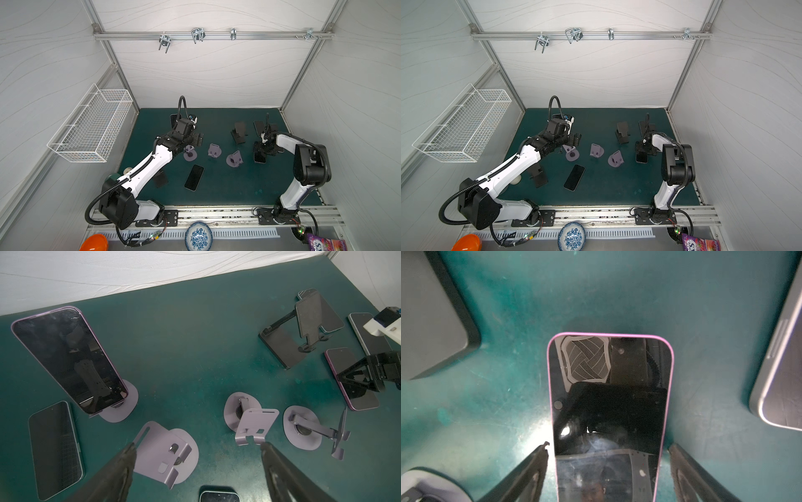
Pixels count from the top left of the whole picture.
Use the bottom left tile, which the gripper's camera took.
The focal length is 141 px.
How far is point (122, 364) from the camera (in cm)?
33.5
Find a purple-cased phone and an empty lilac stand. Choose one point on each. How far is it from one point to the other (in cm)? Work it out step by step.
Purple-cased phone: at (69, 357), depth ≈ 19.3 cm
Empty lilac stand: at (165, 453), depth ≈ 20.1 cm
Offset in the image plane ≈ 18.1 cm
Depth offset = 20.1 − 19.3 = 0.8 cm
Total distance = √(offset in the image plane² + depth offset²) = √(18.1² + 0.8²) = 18.1 cm
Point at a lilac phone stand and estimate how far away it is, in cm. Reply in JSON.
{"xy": [128, 407], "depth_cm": 29.9}
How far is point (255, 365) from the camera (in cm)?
35.1
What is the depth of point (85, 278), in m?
0.37
